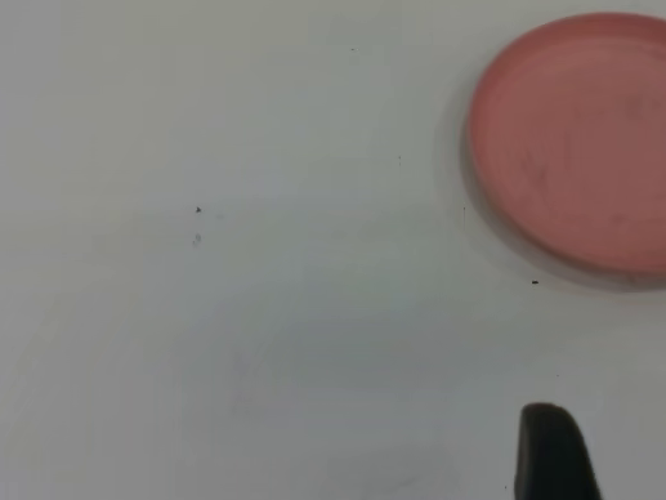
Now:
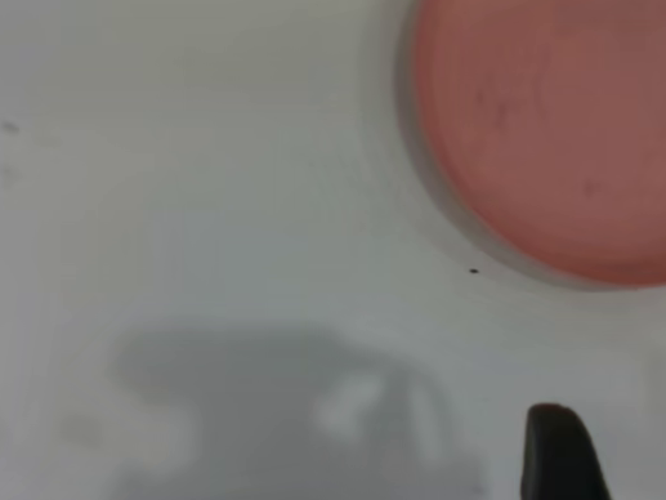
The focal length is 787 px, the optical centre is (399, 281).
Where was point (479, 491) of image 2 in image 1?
hidden
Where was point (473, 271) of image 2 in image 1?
[534, 282]
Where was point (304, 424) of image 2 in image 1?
[410, 397]
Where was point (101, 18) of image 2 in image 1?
[259, 143]
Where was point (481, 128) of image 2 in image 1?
[526, 186]
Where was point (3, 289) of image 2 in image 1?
[191, 310]
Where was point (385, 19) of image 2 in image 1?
[450, 127]
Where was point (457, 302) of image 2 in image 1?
[523, 304]
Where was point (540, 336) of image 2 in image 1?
[593, 326]
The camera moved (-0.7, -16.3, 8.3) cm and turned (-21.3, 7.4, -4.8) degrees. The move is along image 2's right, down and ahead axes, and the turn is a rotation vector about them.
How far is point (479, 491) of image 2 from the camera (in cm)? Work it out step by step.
Match in image 1: hidden, so can't triangulate
Depth: about 35.5 cm
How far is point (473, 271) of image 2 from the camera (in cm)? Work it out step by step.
Match in image 1: (534, 282)
Lens distortion: small
With the camera's turn undone = (534, 282) rotated by (21.3, -7.4, 4.8) degrees = (448, -14)
Disparity in y = -14 - 271 = -285 px
Pixels from centre = -14 - 281 = -295 px
Depth = (focal length * move down - pixels from centre * move ahead) / disparity = (787 * (-16.3) - (-295) * 8.3) / (-285) = (-12828.1 - (-2448.5)) / (-285) = -10379.6 / (-285) = 36.4 cm
